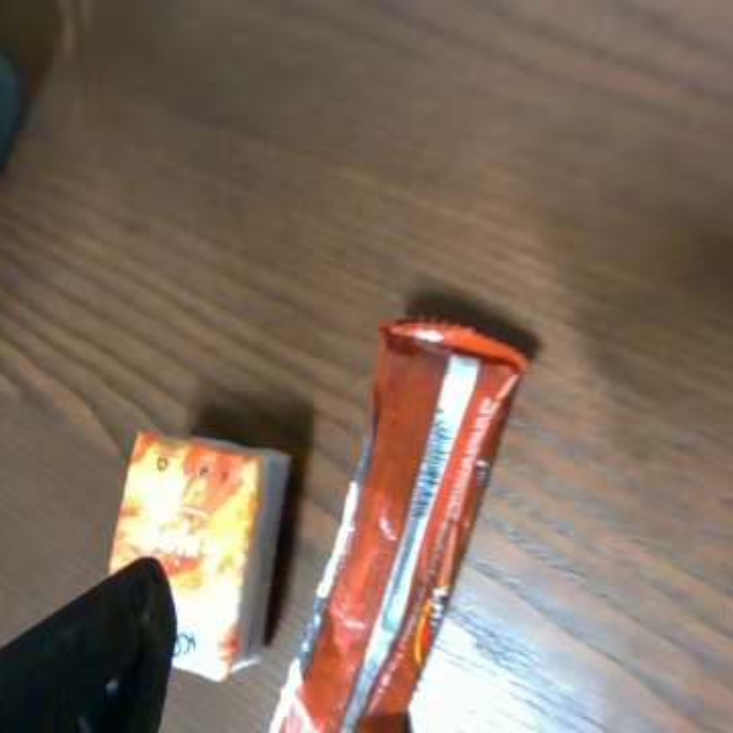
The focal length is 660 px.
Q1. Q: lateral offset of the red-orange snack packet at <450, 369> from the end effector's fingertips.
A1. right 0.004 m

Q2. Tell me the along-axis distance from the gripper's tips to the red-orange snack packet at <450, 369>.
A2. about 0.121 m

